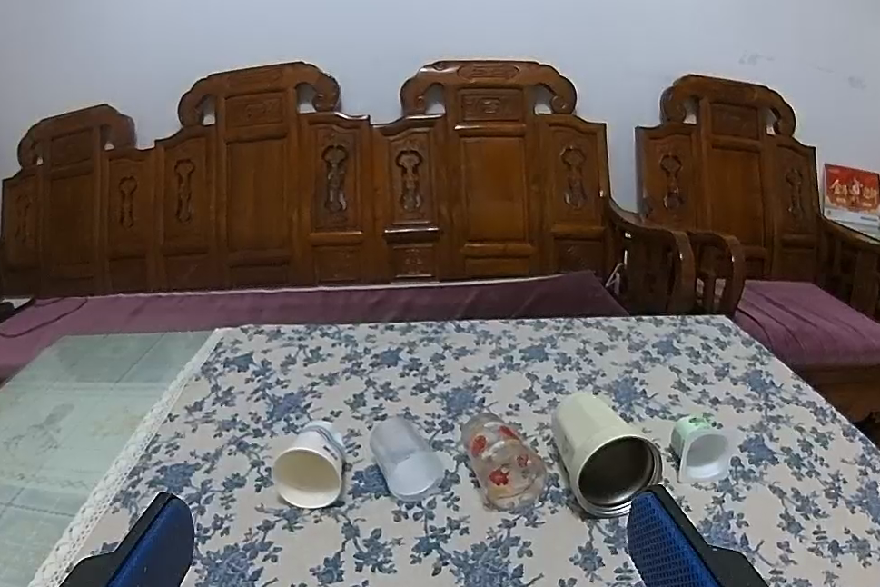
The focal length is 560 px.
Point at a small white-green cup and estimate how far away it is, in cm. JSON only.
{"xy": [702, 450], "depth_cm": 54.0}
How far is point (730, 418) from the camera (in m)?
0.656
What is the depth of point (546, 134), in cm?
155.1
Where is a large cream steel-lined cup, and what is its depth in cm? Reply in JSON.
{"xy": [602, 468], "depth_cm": 53.3}
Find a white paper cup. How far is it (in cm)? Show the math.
Location: (310, 470)
Endpoints: (309, 424), (309, 509)
Apparent span = 509 - 424 = 85 px
Physical span ~ 8.8 cm
Distance from the camera = focal length * physical span / apparent span = 560 * 8.8 / 85 = 58.0 cm
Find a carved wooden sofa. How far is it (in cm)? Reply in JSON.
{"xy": [323, 232], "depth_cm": 162.8}
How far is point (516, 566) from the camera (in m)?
0.461
